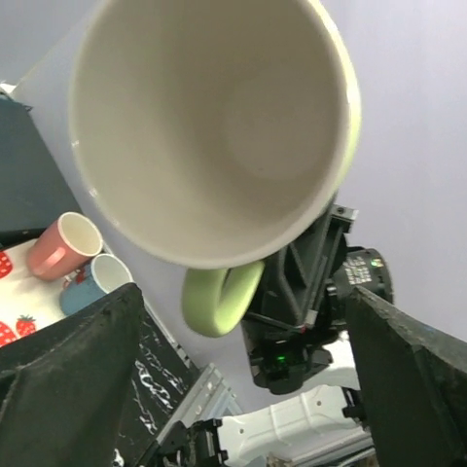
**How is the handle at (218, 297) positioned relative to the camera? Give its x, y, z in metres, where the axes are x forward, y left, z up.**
(0.148, 0.011, -0.021)

